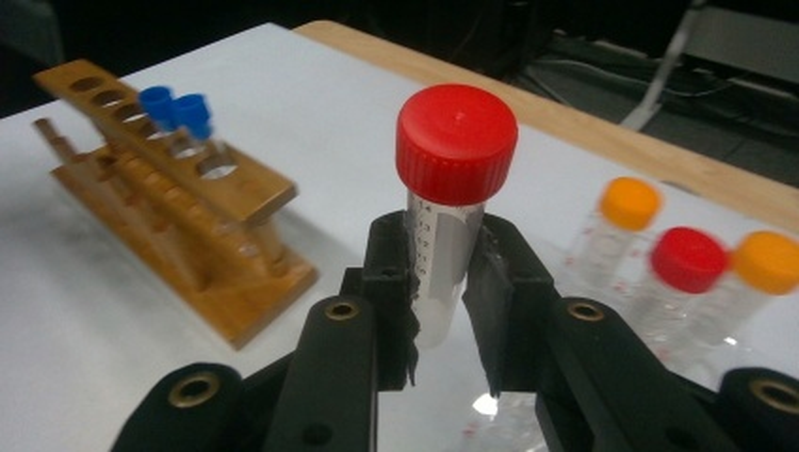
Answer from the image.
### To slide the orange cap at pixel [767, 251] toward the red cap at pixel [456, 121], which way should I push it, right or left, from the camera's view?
Left

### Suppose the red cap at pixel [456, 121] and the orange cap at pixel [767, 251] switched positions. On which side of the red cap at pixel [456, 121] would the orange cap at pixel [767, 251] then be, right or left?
Left

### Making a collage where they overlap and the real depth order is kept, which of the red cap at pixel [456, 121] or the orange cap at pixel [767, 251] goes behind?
The orange cap

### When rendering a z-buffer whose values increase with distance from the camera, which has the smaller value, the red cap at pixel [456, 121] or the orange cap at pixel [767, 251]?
The red cap

